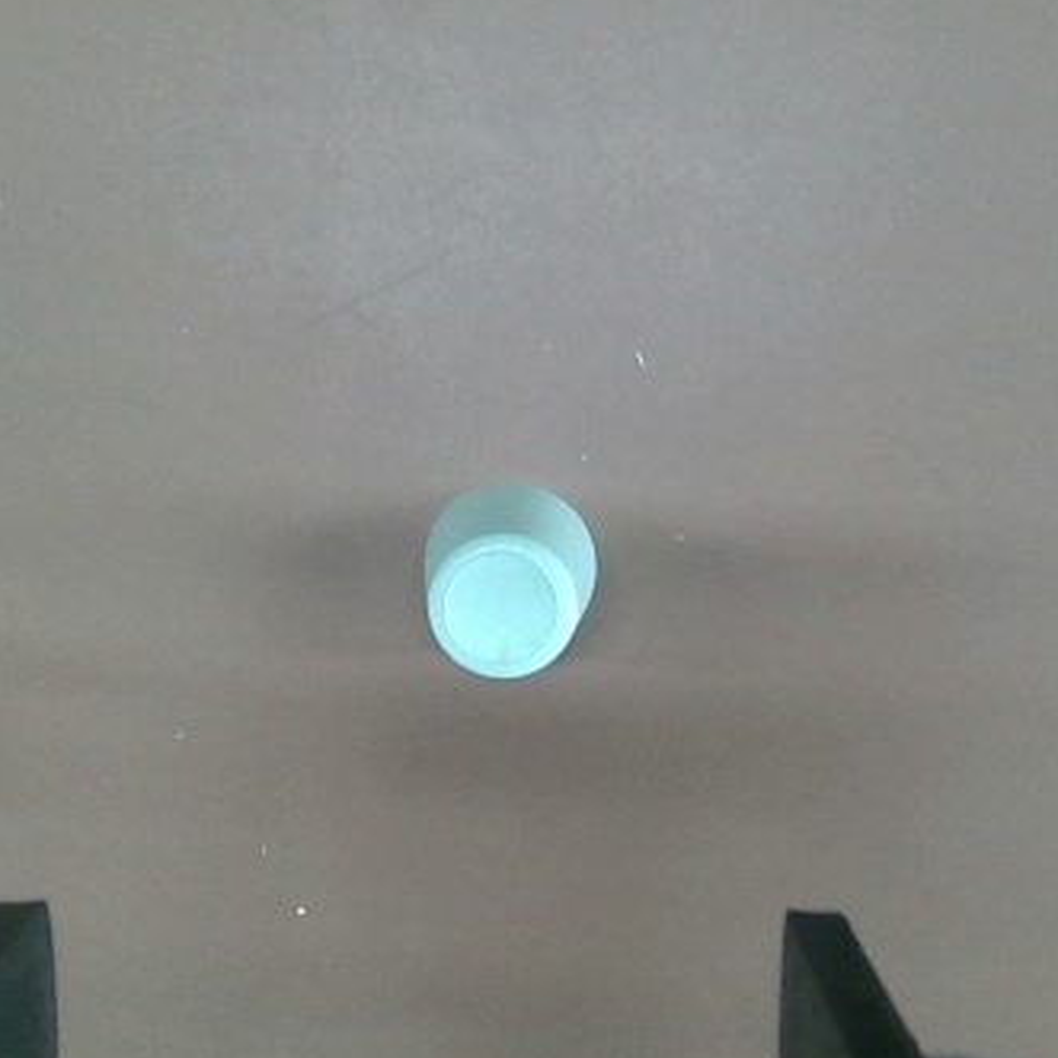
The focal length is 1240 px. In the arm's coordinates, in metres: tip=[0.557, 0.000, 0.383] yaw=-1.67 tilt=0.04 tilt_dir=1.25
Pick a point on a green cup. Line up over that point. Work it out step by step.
Green cup: at (506, 586)
Where the gripper would land: (511, 563)
Offset right in the picture ≈ -0.002 m
Offset up in the picture ≈ -0.009 m
Picture right, in the arm's axes = (cos(yaw), sin(yaw)) = (cos(-1.67), sin(-1.67)) = (-0.099, -0.995)
Picture up, in the arm's axes = (-sin(yaw), cos(yaw)) = (0.995, -0.099)
Move = offset right × picture right + offset up × picture up = -0.002 × (-0.099, -0.995) + (-0.009) × (0.995, -0.099) = (-0.009, 0.003) m
Target = tip + move = (0.557, 0.000) + (-0.009, 0.003) = (0.548, 0.003) m
Length of the move = √((-0.009)² + 0.003²) = 0.009 m
Lined up before the move (within 0.02 m)? 0.009 < 0.02, so yes
